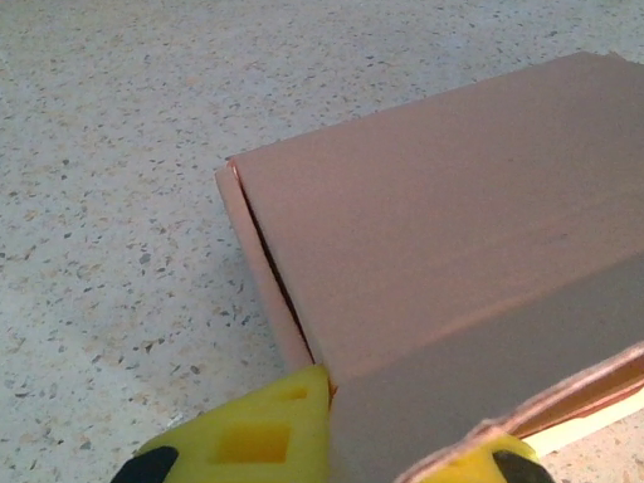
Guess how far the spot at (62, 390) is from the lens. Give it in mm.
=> around 153 millimetres
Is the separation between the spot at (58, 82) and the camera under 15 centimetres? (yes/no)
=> no
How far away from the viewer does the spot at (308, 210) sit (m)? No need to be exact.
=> around 0.13 metres
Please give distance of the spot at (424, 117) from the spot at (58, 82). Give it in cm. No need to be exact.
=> around 24 centimetres
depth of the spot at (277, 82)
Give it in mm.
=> around 266 millimetres
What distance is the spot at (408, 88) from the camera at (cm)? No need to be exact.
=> around 25 centimetres
